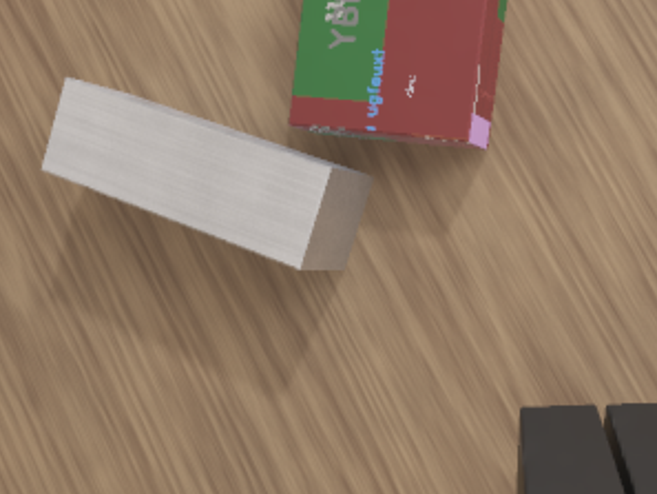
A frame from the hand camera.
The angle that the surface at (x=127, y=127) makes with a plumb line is 90°.
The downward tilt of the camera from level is 66°.
